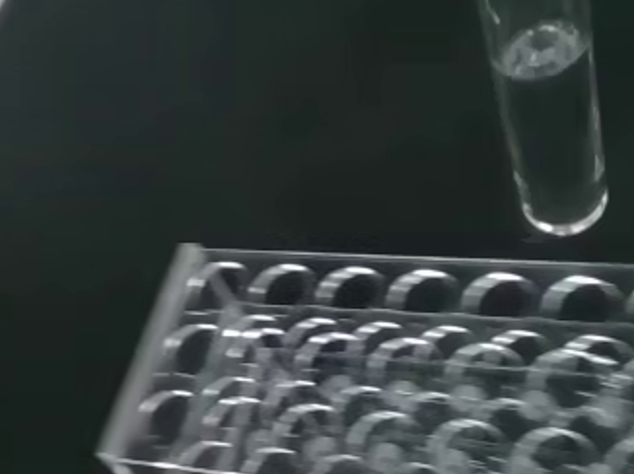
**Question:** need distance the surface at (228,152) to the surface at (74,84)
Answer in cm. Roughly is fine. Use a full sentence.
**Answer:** The segment joining the surface at (228,152) and the surface at (74,84) has a length of 11 centimetres.

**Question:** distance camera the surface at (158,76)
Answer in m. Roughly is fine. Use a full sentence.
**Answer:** Seen from the camera, the surface at (158,76) lies at a depth of 0.58 metres.

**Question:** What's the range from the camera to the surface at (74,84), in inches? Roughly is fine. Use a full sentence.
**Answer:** From the lens, the surface at (74,84) is about 23 inches away.

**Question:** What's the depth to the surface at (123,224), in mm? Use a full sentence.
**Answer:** The surface at (123,224) is at a depth of 524 millimetres.

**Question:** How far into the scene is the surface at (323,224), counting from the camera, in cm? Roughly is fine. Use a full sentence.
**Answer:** The range from the camera to the surface at (323,224) is 49 centimetres.

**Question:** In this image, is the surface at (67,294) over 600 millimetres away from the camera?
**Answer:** No.

